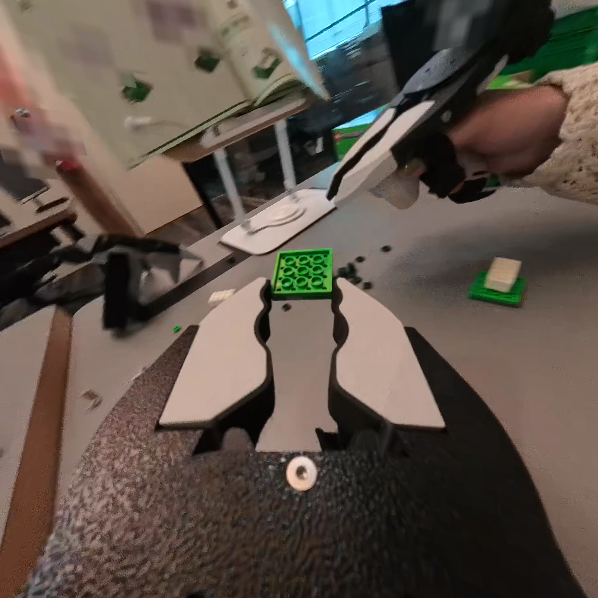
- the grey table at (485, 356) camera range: 17.5 centimeters
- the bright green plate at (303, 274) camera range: 13.4 centimeters
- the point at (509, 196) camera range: 31.2 centimeters
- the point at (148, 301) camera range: 38.8 centimeters
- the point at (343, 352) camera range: 8.2 centimeters
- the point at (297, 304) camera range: 27.8 centimeters
